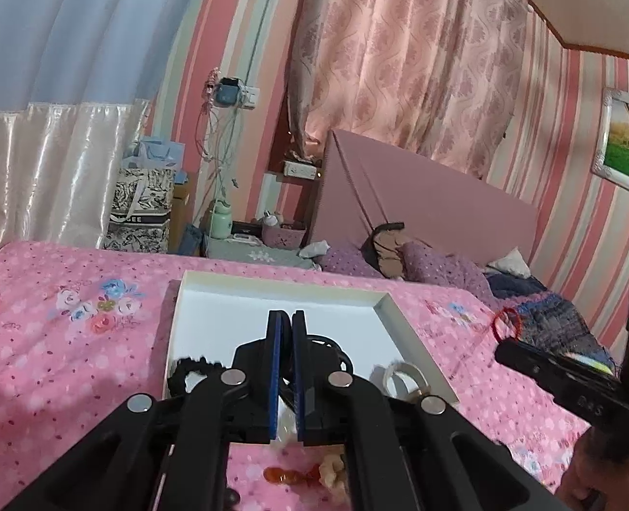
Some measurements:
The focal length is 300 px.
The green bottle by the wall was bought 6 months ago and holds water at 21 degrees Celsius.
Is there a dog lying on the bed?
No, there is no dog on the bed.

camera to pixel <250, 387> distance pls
about 7.8 cm

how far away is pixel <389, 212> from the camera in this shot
about 138.9 cm

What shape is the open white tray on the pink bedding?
Rectangular

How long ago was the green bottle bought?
6 months ago

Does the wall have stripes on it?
Yes, the wall is striped.

